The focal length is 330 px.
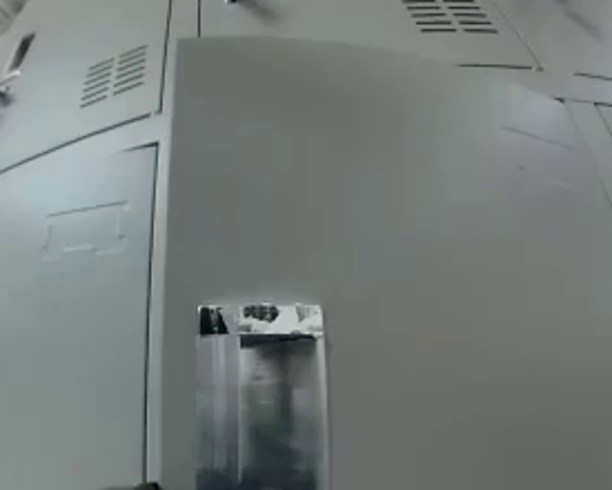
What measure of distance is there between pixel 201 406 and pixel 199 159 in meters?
0.10

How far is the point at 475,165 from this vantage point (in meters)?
0.18

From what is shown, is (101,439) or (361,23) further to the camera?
(361,23)

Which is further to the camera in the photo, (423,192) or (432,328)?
(423,192)

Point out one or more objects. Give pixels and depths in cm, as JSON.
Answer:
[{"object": "metal handle", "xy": [257, 410], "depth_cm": 10.3}]

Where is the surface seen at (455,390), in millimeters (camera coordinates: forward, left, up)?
(135, -66, -57)

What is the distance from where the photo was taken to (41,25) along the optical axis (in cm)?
35.0

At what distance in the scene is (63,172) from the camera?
220mm

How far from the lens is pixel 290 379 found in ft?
0.36

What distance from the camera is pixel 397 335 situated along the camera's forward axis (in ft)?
0.44

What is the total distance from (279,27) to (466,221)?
21.4 cm

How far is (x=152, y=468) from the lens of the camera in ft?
0.45

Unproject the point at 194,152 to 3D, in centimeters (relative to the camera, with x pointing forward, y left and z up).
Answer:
(13.5, 4.4, 4.0)

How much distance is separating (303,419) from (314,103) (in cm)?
13.7

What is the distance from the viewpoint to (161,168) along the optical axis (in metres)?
0.21

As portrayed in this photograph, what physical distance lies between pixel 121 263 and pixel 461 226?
187 millimetres

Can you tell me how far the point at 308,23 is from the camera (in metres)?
0.27

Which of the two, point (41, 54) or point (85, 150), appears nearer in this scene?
point (85, 150)
